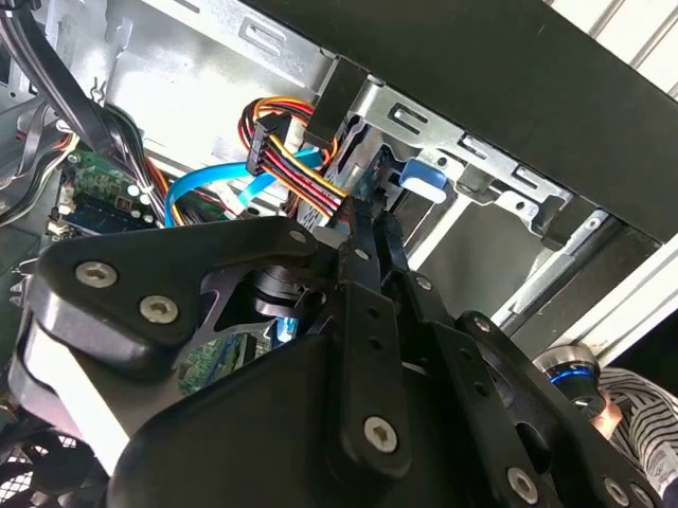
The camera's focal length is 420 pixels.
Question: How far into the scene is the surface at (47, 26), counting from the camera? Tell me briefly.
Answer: Relative to the camera, the surface at (47, 26) sits at a depth of 0.201 m.

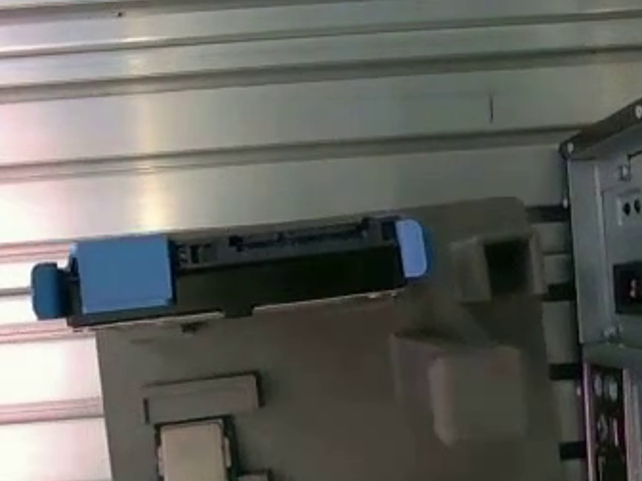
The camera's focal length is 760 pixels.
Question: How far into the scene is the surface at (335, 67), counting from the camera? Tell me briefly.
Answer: Relative to the camera, the surface at (335, 67) sits at a depth of 0.388 m.

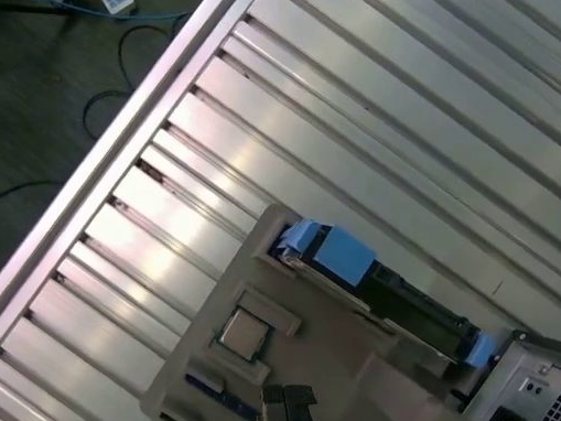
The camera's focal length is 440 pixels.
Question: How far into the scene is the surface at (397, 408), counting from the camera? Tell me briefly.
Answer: Relative to the camera, the surface at (397, 408) sits at a depth of 0.272 m.

